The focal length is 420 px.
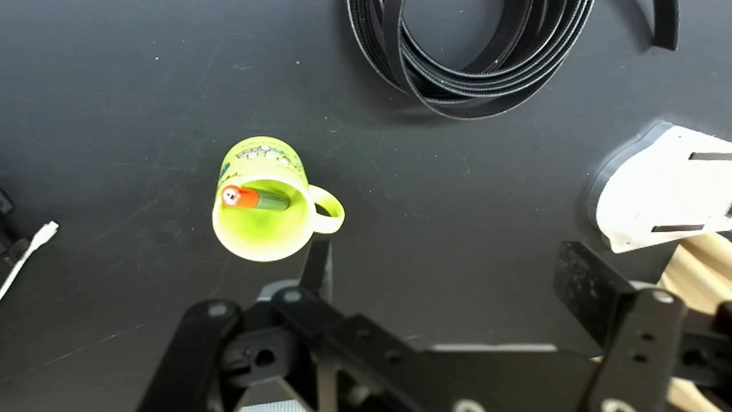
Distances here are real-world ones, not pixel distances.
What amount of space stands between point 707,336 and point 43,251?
0.524 metres

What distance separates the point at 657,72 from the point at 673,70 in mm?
23

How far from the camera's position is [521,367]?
0.091 m

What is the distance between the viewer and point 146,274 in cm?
46.8

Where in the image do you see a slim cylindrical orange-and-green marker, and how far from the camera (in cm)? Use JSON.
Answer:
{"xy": [246, 198], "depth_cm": 33.3}

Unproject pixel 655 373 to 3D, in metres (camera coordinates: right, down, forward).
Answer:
(0.055, 0.032, 0.080)

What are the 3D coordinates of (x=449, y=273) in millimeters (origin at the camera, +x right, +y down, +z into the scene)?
(113, 90, 581)

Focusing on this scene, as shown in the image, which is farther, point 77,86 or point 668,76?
point 668,76

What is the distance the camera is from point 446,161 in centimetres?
49.0

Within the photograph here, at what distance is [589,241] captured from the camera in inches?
24.32

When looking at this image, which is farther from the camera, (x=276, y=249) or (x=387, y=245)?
(x=387, y=245)

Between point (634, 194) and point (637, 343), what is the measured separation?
543 mm

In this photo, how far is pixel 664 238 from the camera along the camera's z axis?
23.21 inches

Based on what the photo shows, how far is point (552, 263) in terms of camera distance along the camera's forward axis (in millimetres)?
622

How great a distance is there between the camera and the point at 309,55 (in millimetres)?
396

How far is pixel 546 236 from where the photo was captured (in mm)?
591

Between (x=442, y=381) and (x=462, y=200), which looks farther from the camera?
(x=462, y=200)

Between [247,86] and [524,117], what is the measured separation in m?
0.308
